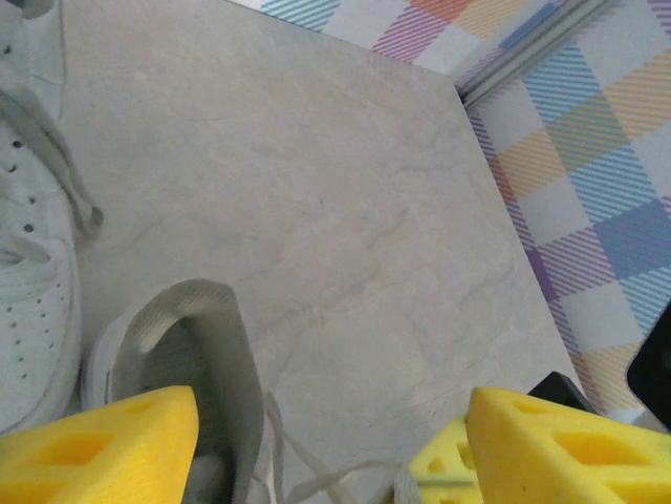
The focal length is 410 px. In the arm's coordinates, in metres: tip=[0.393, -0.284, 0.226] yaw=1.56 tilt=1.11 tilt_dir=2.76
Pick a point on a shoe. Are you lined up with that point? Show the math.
Shoe: at (45, 198)
Where the gripper would land if lowered vertically: (123, 460)
Gap right in the picture ≈ -0.077 m
Gap up in the picture ≈ 0.105 m
Picture right, in the arm's axes = (cos(yaw), sin(yaw)) = (cos(1.56), sin(1.56)) = (0.011, 1.000)
Picture up, in the arm's axes = (-sin(yaw), cos(yaw)) = (-1.000, 0.011)
Move = gap right × picture right + gap up × picture up = -0.077 × (0.011, 1.000) + 0.105 × (-1.000, 0.011) = (-0.106, -0.076) m
Goal = tip + move = (0.393, -0.284) + (-0.106, -0.076) = (0.287, -0.360) m
Distance to move = √((-0.106)² + (-0.076)²) = 0.130 m
Lined up (within 0.02 m)? 0.130 ≥ 0.02, so no
